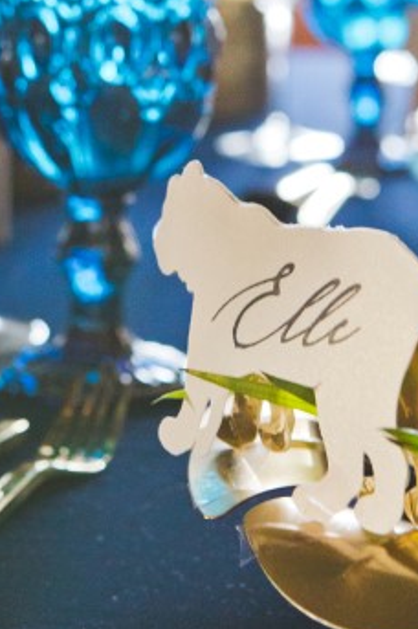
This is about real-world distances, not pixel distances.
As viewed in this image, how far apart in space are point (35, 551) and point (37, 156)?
202 millimetres

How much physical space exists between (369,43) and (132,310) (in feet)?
1.43

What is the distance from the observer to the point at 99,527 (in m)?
0.56

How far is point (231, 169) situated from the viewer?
4.00 ft

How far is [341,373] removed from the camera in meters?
0.44

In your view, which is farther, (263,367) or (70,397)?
(70,397)

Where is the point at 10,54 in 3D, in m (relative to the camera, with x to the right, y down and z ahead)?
(-0.08, -0.10, 0.66)

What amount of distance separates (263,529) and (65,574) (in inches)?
3.8

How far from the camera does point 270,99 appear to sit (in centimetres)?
150

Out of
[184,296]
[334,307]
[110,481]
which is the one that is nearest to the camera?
[334,307]

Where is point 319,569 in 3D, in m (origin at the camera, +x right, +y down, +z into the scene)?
(0.03, 0.06, 0.43)

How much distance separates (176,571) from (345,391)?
117 mm

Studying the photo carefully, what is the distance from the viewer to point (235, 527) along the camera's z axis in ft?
1.84

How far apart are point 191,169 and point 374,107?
78 cm

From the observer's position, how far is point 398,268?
0.43 m

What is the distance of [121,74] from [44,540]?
20cm

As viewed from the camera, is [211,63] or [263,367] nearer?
[263,367]

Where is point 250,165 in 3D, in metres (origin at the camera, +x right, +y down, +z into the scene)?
(0.03, -0.11, 1.24)

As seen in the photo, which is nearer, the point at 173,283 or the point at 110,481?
the point at 110,481

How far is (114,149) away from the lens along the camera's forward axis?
0.68 meters

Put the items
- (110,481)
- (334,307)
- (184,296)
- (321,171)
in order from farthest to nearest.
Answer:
(321,171), (184,296), (110,481), (334,307)

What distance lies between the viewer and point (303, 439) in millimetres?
484

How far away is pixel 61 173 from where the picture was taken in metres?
0.69
